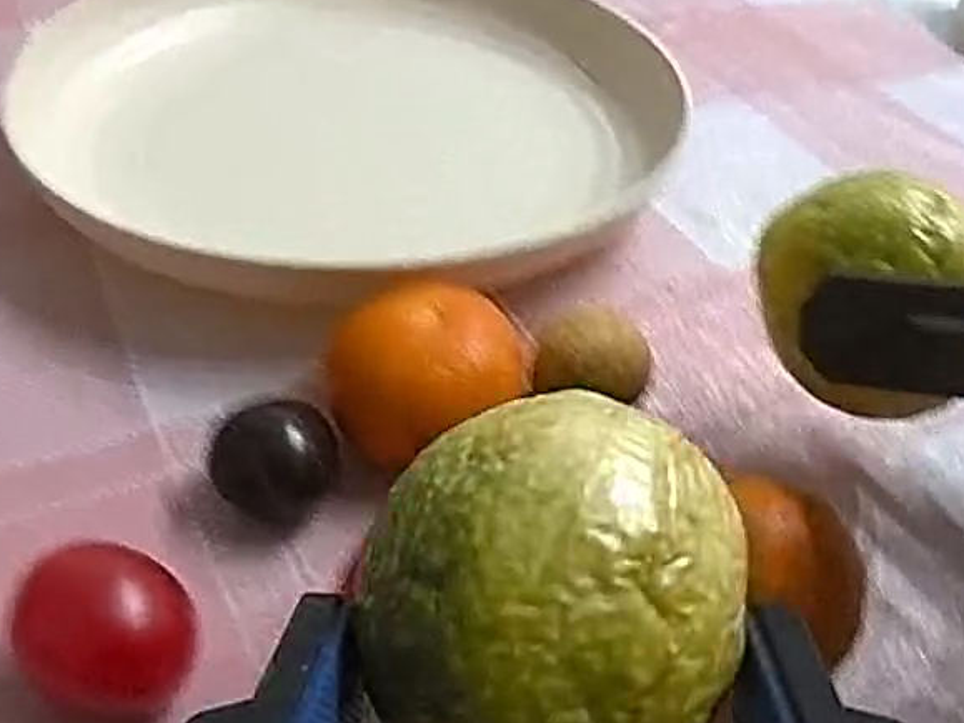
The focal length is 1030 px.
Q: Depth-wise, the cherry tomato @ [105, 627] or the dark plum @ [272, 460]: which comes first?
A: the cherry tomato
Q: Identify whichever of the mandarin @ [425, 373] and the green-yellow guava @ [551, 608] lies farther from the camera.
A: the mandarin
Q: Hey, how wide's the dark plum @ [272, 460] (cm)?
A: 2.6 centimetres
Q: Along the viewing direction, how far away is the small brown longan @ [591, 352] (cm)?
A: 22.1 centimetres
